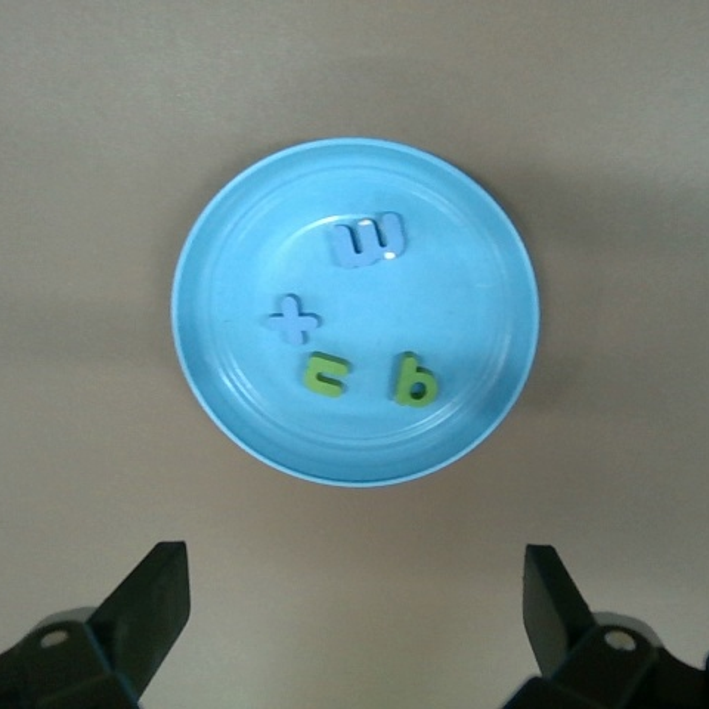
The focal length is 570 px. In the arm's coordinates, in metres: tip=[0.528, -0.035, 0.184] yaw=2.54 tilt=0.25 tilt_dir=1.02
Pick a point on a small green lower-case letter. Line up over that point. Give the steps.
Small green lower-case letter: pixel (325, 368)
Going straight down, the gripper lands at: (369, 358)
Gap right in the picture ≈ -0.025 m
Gap up in the picture ≈ -0.004 m
Picture right, in the arm's axes = (cos(yaw), sin(yaw)) = (cos(2.54), sin(2.54)) = (-0.824, 0.566)
Picture up, in the arm's axes = (-sin(yaw), cos(yaw)) = (-0.566, -0.824)
Move = gap right × picture right + gap up × picture up = -0.025 × (-0.824, 0.566) + (-0.004) × (-0.566, -0.824) = (0.023, -0.011) m
Target = tip + move = (0.528, -0.035) + (0.023, -0.011) = (0.551, -0.046) m
Distance to move = √(0.023² + (-0.011)²) = 0.025 m
Lined up before the move (within 0.02 m)? 0.025 ≥ 0.02, so no
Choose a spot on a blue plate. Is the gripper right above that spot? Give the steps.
Blue plate: pixel (355, 296)
Going straight down, the gripper lands at: (369, 358)
Gap right in the picture ≈ -0.006 m
Gap up in the picture ≈ 0.038 m
Picture right, in the arm's axes = (cos(yaw), sin(yaw)) = (cos(2.54), sin(2.54)) = (-0.824, 0.566)
Picture up, in the arm's axes = (-sin(yaw), cos(yaw)) = (-0.566, -0.824)
Move = gap right × picture right + gap up × picture up = -0.006 × (-0.824, 0.566) + 0.038 × (-0.566, -0.824) = (-0.017, -0.035) m
Target = tip + move = (0.528, -0.035) + (-0.017, -0.035) = (0.511, -0.070) m
Distance to move = √((-0.017)² + (-0.035)²) = 0.039 m
Lined up (within 0.02 m)? 0.039 ≥ 0.02, so no
